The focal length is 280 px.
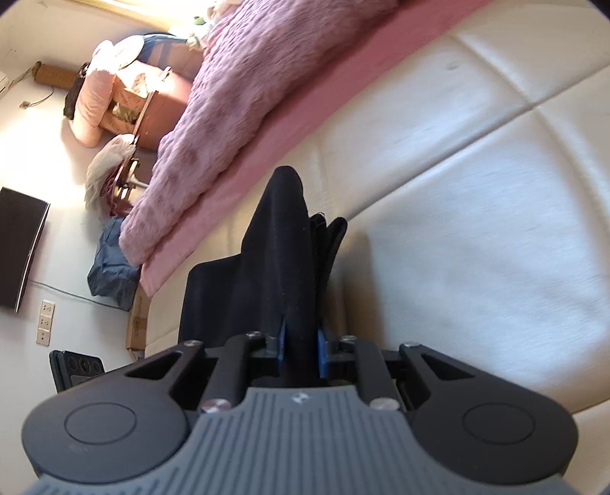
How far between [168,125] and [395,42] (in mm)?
1989

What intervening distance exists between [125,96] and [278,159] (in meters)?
1.81

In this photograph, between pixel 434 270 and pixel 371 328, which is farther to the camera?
pixel 371 328

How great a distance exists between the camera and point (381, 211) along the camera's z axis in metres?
0.22

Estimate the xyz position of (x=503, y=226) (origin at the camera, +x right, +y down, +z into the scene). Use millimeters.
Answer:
(119, -17, 137)

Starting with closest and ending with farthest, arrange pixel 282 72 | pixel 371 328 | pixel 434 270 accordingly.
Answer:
pixel 434 270
pixel 371 328
pixel 282 72

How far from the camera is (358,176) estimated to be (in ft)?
0.81

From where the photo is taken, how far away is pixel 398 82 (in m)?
0.23

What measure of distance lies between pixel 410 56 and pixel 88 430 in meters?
0.35

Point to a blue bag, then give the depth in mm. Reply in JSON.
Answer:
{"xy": [111, 267], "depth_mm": 1288}

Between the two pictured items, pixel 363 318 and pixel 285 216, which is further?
pixel 363 318

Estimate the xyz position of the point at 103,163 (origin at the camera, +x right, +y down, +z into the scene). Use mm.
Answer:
(-1165, -536, 1319)

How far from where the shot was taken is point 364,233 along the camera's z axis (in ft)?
0.74

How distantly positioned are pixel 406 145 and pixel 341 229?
0.10 meters

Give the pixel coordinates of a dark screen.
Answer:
(19,248)

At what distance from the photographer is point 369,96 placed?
0.26m

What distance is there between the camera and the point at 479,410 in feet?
0.16

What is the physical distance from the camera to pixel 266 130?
0.40m

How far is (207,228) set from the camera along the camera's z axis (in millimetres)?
546
